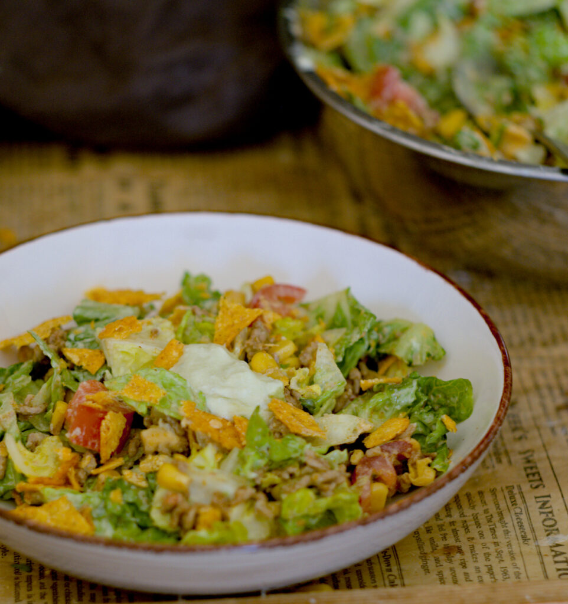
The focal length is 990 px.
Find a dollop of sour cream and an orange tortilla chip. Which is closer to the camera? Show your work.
Dollop of sour cream: at (227, 381), depth ≈ 33.5 cm
Orange tortilla chip: at (56, 516), depth ≈ 30.0 cm
Depths: 30.0 < 33.5
Answer: orange tortilla chip
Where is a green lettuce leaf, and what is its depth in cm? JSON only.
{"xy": [419, 409], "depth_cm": 35.2}
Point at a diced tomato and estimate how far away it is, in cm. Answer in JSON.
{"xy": [92, 417], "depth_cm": 32.9}
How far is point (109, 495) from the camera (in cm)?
30.9
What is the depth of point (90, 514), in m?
0.305
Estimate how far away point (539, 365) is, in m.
0.443
